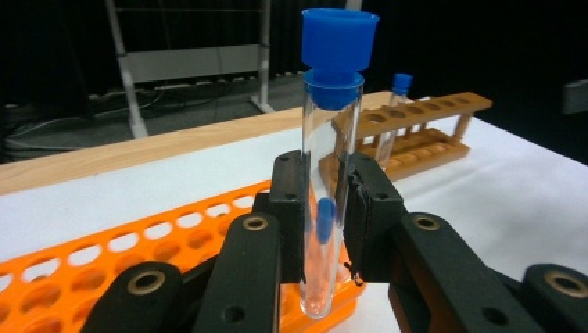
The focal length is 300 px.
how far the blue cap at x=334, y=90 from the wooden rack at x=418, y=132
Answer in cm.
My estimate is 42.5 centimetres.
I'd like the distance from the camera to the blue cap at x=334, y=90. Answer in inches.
The depth is 2.4 inches.
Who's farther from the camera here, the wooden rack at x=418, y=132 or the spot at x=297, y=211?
Farther: the wooden rack at x=418, y=132
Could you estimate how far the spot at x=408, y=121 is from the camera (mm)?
Around 318 millimetres.
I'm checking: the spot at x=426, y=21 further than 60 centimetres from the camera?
yes
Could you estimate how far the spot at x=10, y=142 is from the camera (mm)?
Approximately 1427 millimetres.
